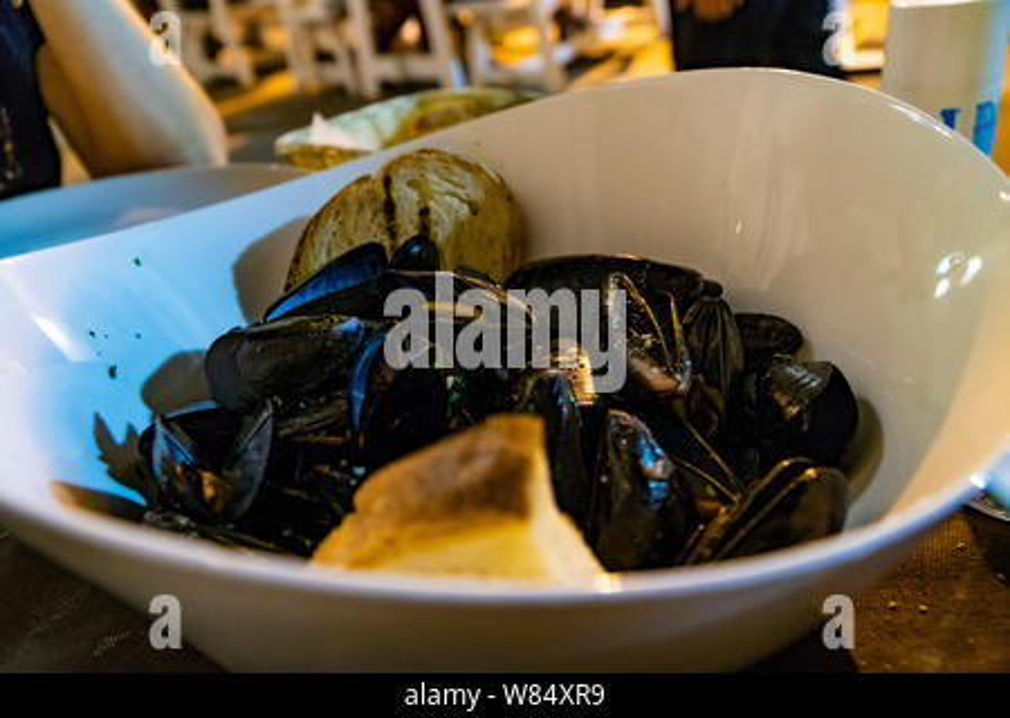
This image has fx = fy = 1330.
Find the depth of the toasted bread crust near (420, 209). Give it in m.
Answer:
It's 0.470 m away.
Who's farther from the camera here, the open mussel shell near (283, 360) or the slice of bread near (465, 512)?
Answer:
The open mussel shell is deeper.
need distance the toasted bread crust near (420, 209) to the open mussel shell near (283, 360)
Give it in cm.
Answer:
Approximately 11.3 cm.
